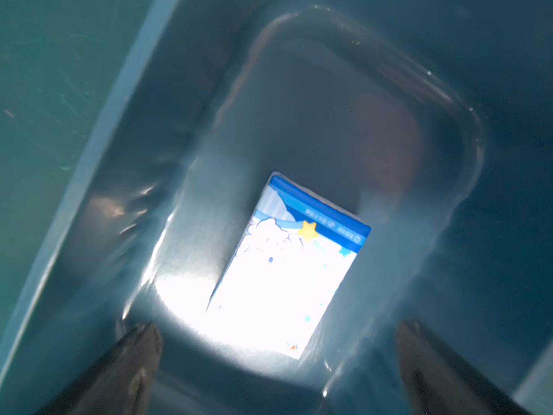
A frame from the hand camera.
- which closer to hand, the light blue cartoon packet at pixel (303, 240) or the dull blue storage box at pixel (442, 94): the light blue cartoon packet
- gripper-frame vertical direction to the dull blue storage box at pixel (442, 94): up
